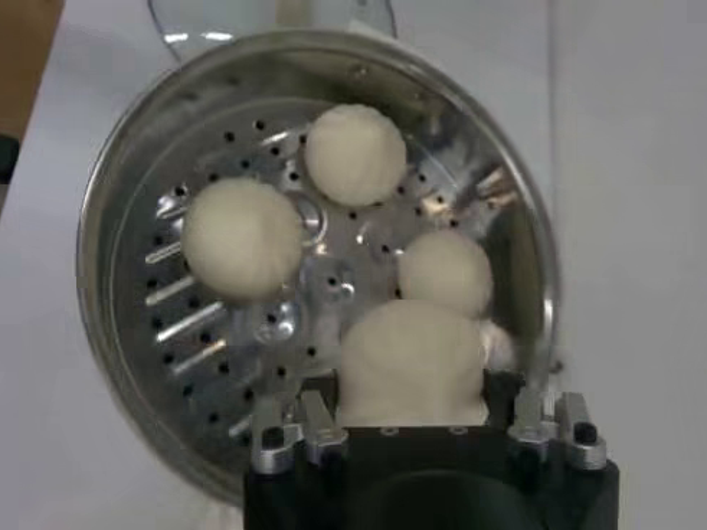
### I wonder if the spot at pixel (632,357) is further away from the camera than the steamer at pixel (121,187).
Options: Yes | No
Yes

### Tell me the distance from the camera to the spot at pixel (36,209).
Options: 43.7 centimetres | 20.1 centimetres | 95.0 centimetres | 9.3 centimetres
43.7 centimetres

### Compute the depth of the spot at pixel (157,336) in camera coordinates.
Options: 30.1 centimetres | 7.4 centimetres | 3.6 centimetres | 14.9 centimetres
30.1 centimetres

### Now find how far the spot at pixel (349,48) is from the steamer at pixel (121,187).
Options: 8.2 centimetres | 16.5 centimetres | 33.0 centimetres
16.5 centimetres

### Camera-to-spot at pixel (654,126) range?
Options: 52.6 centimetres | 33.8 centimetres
52.6 centimetres

